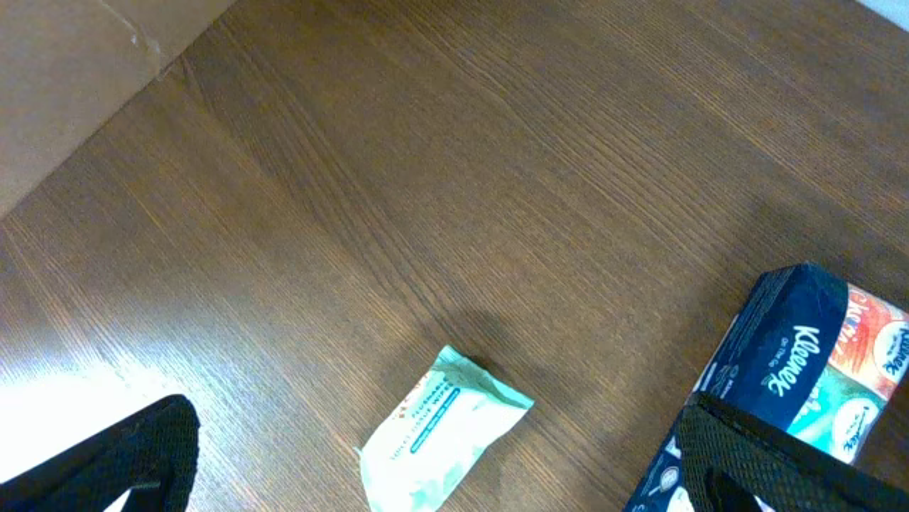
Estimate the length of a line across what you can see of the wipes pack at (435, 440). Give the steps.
Real span: about 6.1 cm
Edge pixels: (396, 408), (469, 469)
Span in pixels = sqrt((469 - 396)^2 + (469 - 408)^2) = 95 px
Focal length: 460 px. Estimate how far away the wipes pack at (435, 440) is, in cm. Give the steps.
Distance = focal length * real span / span in pixels = 460 * 6.1 / 95 = 29.5 cm
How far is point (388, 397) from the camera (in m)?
0.34
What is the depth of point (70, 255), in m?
0.39
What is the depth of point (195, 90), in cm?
41.2
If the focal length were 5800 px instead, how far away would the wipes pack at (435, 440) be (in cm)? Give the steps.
Distance = focal length * real span / span in pixels = 5800 * 6.1 / 95 = 372.4 cm
